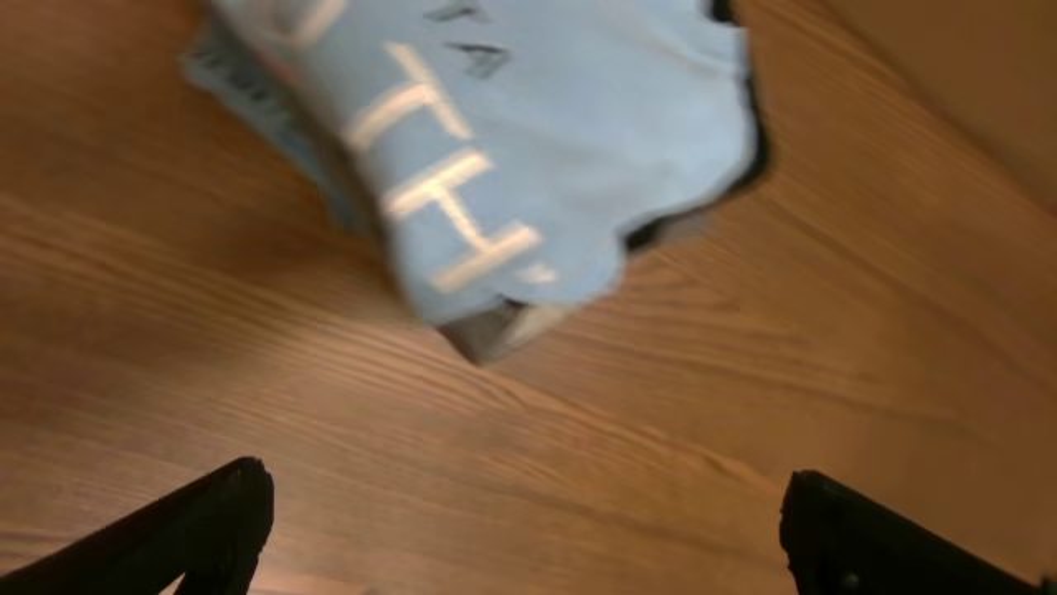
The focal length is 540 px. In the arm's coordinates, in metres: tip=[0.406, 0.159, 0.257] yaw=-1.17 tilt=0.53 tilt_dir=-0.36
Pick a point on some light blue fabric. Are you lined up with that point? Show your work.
Light blue fabric: at (606, 114)
Where the gripper would land: (373, 317)
Gap right in the image ≈ 0.062 m
Gap up in the image ≈ 0.090 m
Image right, in the arm's axes = (cos(yaw), sin(yaw)) = (cos(-1.17), sin(-1.17)) = (0.390, -0.921)
Image up, in the arm's axes = (-sin(yaw), cos(yaw)) = (0.921, 0.390)
Move = gap right * image right + gap up * image up = 0.062 * (0.390, -0.921) + 0.090 * (0.921, 0.390) = (0.107, -0.022) m
Target = tip + move = (0.406, 0.159) + (0.107, -0.022) = (0.513, 0.137) m
Length of the move = sqrt(0.107^2 + (-0.022)^2) = 0.109 m
Lined up (within 0.02 m)? 0.109 >= 0.02, so no
